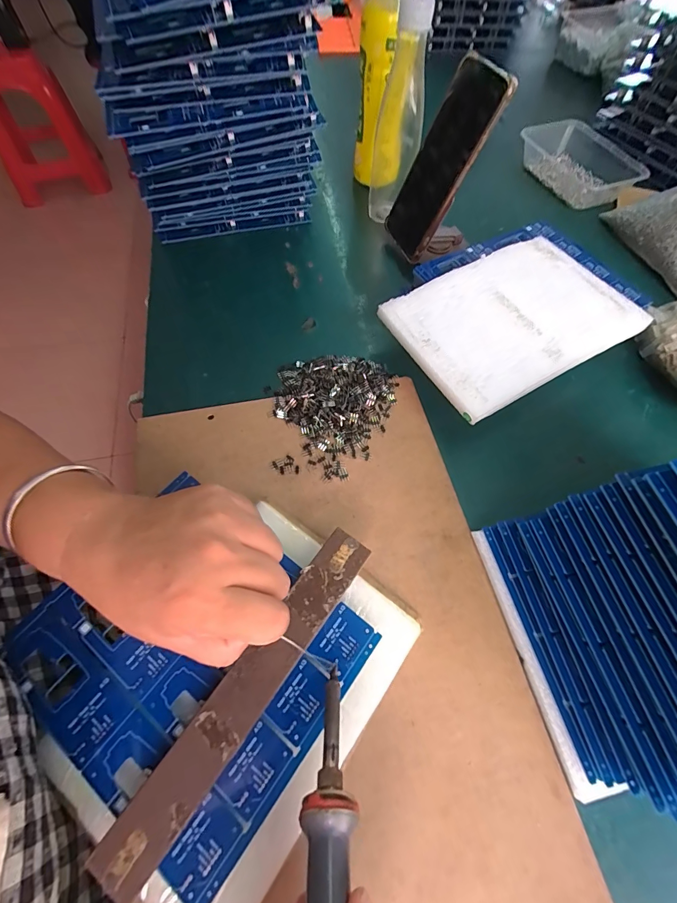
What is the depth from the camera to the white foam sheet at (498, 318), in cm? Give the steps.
Opposite edges: (378, 308), (651, 321)
True size across the line of sight ≈ 26.7 cm
Size in pixels = √((651 − 378)² + (321 − 308)²) = 273 px
Focal length ≈ 370 px
Depth = focal length × true size ÷ size in pixels = 370 × 26.7 ÷ 273 = 36.2 cm
